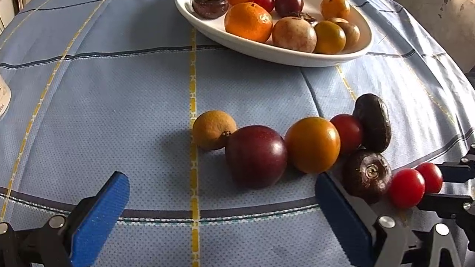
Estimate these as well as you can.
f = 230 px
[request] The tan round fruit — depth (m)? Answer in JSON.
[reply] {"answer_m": 0.146}
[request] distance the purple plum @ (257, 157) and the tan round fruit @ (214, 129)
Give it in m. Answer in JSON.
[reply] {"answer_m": 0.035}
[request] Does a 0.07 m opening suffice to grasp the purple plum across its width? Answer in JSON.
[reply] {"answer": true}
